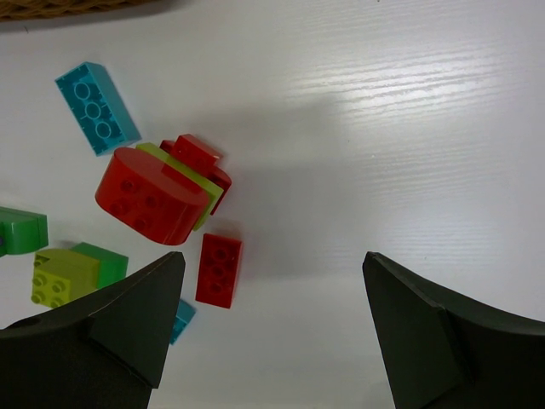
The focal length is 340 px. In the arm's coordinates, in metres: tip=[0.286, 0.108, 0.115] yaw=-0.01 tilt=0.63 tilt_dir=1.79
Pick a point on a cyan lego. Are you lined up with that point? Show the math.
Cyan lego: at (88, 89)
Spot straight below the gripper: (300, 197)
Offset right in the image ≈ -0.160 m
Offset up in the image ≈ 0.085 m
Image right, in the arm's axes = (cos(yaw), sin(yaw)) = (cos(-0.01), sin(-0.01)) = (1.000, -0.010)
Image up, in the arm's axes = (-sin(yaw), cos(yaw)) = (0.010, 1.000)
Move = offset right × image right + offset up × image up = -0.160 × (1.000, -0.010) + 0.085 × (0.010, 1.000) = (-0.159, 0.087) m
Goal = tip + move = (0.286, 0.108) + (-0.159, 0.087) = (0.127, 0.195) m
Distance to move = √((-0.159)² + 0.087²) = 0.181 m
Lined up (within 0.02 m)? 0.181 ≥ 0.02, so no
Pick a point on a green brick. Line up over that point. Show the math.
Green brick: at (23, 229)
Spot straight below the gripper: (300, 197)
Offset right in the image ≈ -0.243 m
Offset up in the image ≈ -0.029 m
Image right, in the arm's axes = (cos(yaw), sin(yaw)) = (cos(-0.01), sin(-0.01)) = (1.000, -0.010)
Image up, in the arm's axes = (-sin(yaw), cos(yaw)) = (0.010, 1.000)
Move = offset right × image right + offset up × image up = -0.243 × (1.000, -0.010) + (-0.029) × (0.010, 1.000) = (-0.243, -0.027) m
Goal = tip + move = (0.286, 0.108) + (-0.243, -0.027) = (0.043, 0.081) m
Distance to move = √((-0.243)² + (-0.027)²) = 0.244 m
Already lined up (within 0.02 m)? 0.244 ≥ 0.02, so no
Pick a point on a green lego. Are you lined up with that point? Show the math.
Green lego: at (112, 270)
Spot straight below the gripper: (300, 197)
Offset right in the image ≈ -0.165 m
Offset up in the image ≈ -0.067 m
Image right, in the arm's axes = (cos(yaw), sin(yaw)) = (cos(-0.01), sin(-0.01)) = (1.000, -0.010)
Image up, in the arm's axes = (-sin(yaw), cos(yaw)) = (0.010, 1.000)
Move = offset right × image right + offset up × image up = -0.165 × (1.000, -0.010) + (-0.067) × (0.010, 1.000) = (-0.166, -0.065) m
Goal = tip + move = (0.286, 0.108) + (-0.166, -0.065) = (0.120, 0.043) m
Distance to move = √((-0.166)² + (-0.065)²) = 0.178 m
Lined up (within 0.02 m)? 0.178 ≥ 0.02, so no
